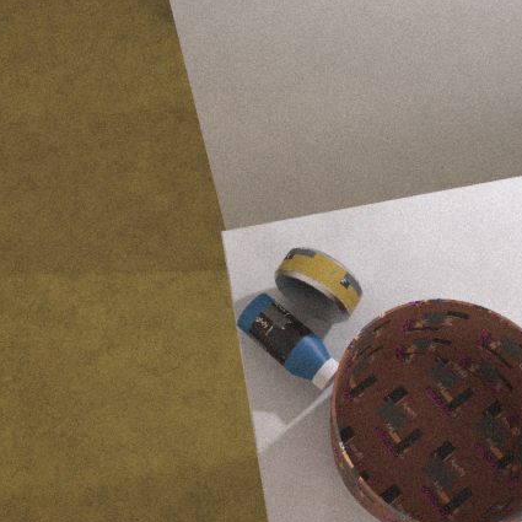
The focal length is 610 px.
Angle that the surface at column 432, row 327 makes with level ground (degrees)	89
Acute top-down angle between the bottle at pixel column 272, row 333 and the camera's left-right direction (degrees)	43
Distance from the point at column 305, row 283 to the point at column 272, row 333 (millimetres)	60
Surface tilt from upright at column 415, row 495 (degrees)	90
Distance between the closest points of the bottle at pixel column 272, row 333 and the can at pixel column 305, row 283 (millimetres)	11
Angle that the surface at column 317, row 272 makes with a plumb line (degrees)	88
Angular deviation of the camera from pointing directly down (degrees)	27
